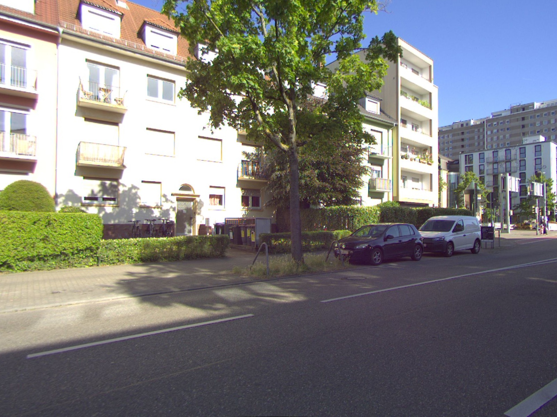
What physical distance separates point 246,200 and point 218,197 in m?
1.96

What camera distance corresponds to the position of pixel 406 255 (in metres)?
14.7

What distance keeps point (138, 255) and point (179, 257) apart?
1.55 metres

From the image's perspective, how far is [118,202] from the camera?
61.0ft

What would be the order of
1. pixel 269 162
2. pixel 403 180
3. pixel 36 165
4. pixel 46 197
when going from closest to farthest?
1. pixel 46 197
2. pixel 36 165
3. pixel 269 162
4. pixel 403 180

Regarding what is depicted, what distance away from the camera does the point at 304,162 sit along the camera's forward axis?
2113cm

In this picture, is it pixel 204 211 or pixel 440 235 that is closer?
pixel 440 235

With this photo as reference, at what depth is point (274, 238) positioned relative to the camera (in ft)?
51.3

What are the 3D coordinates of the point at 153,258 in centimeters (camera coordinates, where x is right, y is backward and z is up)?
(-461, -1257, -178)

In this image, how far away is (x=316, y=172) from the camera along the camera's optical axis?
21553 millimetres

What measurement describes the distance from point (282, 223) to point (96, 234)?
565 inches

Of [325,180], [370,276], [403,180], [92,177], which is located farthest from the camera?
[403,180]

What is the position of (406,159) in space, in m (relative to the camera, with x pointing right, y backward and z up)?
(12.49, -33.54, 4.58)

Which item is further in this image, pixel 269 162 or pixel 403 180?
pixel 403 180

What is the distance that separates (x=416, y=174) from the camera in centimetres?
3722

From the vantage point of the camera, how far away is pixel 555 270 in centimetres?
969

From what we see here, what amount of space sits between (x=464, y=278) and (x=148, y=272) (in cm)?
852

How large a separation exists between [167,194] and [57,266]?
390 inches

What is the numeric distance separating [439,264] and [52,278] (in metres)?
11.8

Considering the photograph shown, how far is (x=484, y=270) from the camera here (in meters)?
9.91

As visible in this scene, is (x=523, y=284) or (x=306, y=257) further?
(x=306, y=257)

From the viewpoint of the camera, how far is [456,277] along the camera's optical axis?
8652mm

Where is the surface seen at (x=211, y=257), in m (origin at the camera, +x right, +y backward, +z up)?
(-2.63, -13.49, -1.86)
